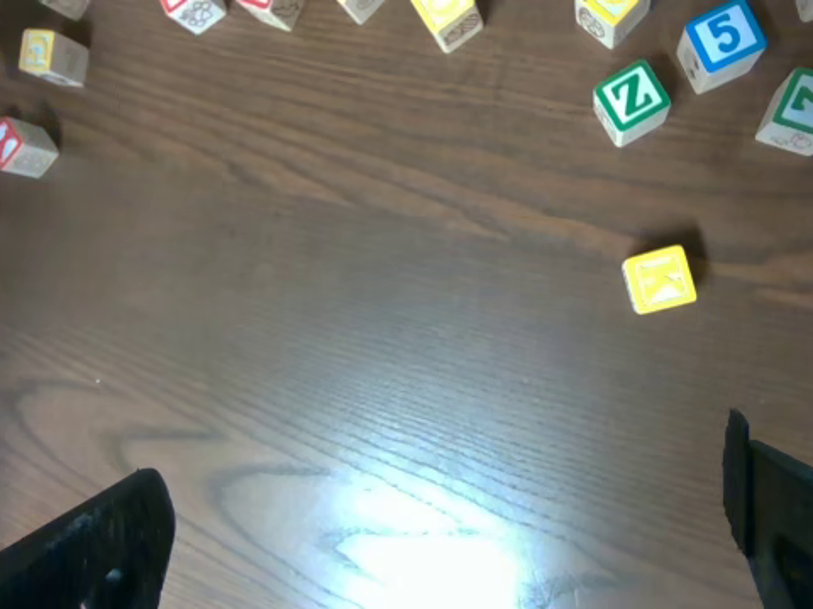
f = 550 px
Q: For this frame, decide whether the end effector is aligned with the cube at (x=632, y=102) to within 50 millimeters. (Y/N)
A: N
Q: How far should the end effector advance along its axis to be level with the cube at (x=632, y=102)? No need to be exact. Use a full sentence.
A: The remaining forward travel before the fingers are even with the cube at (x=632, y=102) is 236 millimeters.
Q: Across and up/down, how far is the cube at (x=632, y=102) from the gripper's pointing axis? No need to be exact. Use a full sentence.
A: The in-plane displacement from the gripper axis to the cube at (x=632, y=102) amounts to 104 millimeters to the right and 47 millimeters up.
